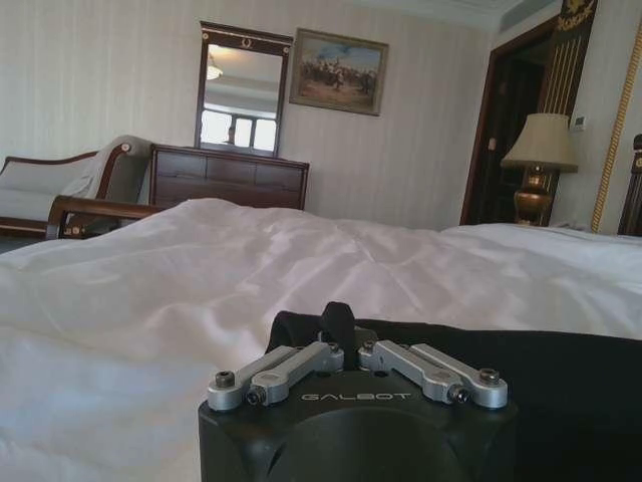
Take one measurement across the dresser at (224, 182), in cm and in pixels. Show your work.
Actual size ≈ 113.2 cm
Endpoints: (152, 175), (304, 190)
Size in the image = √((304 − 152)² + (190 − 175)²) = 153 px
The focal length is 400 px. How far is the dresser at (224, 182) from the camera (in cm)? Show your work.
Depth = focal length × actual size / size in the image = 400 × 113.2 / 153 = 295.9 cm
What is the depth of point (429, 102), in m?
3.604
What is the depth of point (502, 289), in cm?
63.7
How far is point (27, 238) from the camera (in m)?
2.789
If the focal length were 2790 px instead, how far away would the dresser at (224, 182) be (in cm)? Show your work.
Depth = focal length × actual size / size in the image = 2790 × 113.2 / 153 = 2064.2 cm
